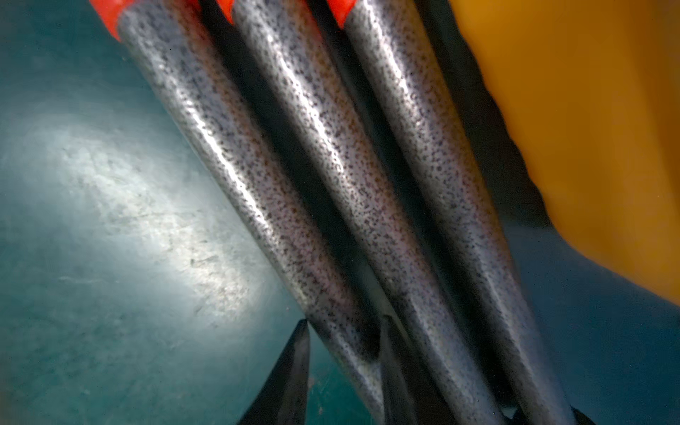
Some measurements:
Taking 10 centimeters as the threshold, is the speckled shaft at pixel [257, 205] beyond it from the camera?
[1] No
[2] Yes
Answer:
[1] No
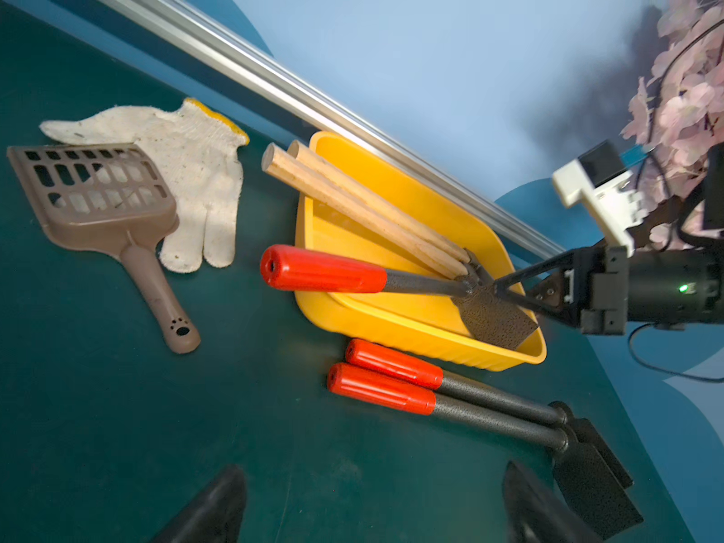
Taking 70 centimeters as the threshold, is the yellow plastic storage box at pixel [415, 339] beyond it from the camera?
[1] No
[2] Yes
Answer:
[1] No
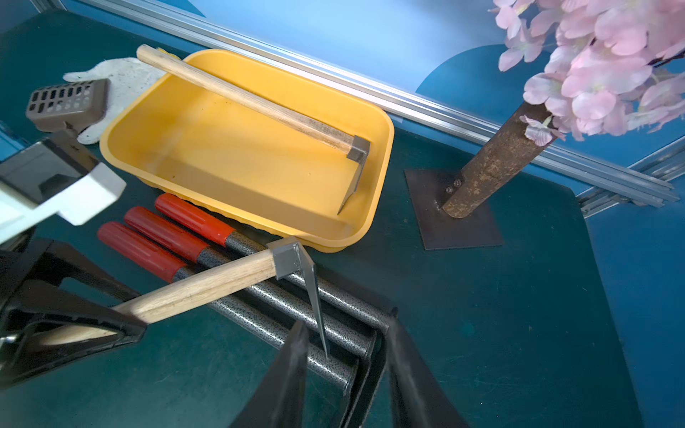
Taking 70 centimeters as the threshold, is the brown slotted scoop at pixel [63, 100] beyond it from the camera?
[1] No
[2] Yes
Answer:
[1] No
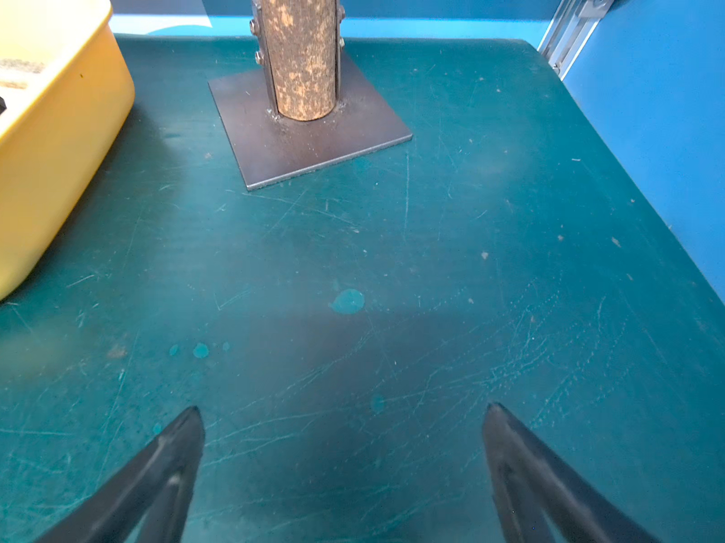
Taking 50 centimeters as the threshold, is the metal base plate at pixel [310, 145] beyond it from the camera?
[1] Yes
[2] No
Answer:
[2] No
